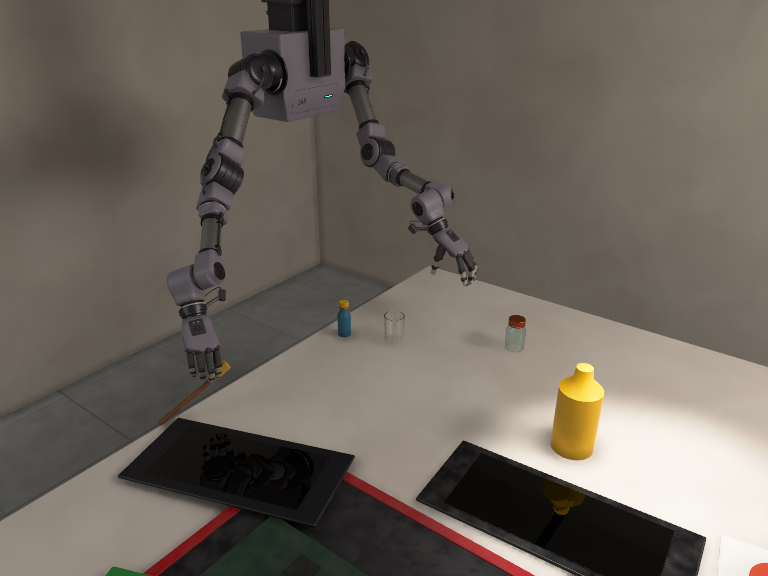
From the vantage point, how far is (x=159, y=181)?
3.061 meters

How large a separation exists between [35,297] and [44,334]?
181 millimetres

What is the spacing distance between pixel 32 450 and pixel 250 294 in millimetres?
1493

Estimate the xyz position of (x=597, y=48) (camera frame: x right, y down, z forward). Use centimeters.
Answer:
(90.3, -101.3, 269.3)

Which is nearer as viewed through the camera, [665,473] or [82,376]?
[665,473]

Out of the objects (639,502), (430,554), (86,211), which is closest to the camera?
(430,554)

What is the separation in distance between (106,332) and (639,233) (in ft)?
8.290

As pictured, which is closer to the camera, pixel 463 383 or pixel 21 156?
pixel 463 383

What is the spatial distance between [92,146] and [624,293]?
2.489m

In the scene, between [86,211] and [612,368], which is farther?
[86,211]

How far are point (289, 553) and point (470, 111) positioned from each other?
2.481 meters

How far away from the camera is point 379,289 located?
12.691ft

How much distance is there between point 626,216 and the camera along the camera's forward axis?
2873mm

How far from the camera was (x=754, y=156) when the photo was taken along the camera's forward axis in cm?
248.5

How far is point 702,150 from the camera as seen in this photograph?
2589mm

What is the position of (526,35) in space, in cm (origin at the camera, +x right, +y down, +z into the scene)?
(63.9, -113.2, 285.5)

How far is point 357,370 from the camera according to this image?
174.0 cm

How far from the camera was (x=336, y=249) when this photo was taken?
407.9cm

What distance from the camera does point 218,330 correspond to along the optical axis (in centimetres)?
341.8

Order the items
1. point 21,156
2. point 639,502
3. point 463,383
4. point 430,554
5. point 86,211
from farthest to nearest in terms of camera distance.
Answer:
point 86,211, point 21,156, point 463,383, point 639,502, point 430,554

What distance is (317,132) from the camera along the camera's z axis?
12.536 feet

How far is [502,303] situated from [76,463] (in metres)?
1.759

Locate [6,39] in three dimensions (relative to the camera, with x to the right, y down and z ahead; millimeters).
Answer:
(-1404, -924, 2369)
